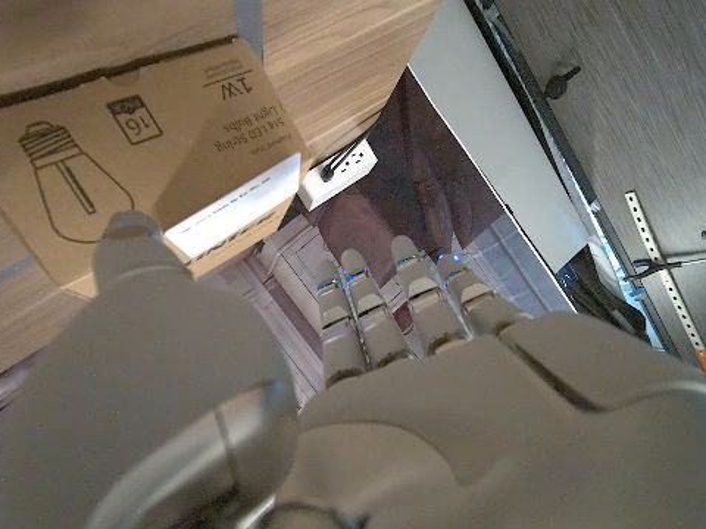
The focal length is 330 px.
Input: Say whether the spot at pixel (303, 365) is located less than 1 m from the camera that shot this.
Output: yes
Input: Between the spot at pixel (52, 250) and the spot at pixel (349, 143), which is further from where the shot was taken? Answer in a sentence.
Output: The spot at pixel (349, 143) is the farther one.
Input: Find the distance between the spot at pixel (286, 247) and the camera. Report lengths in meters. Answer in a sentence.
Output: The spot at pixel (286, 247) sits about 0.600 m away.
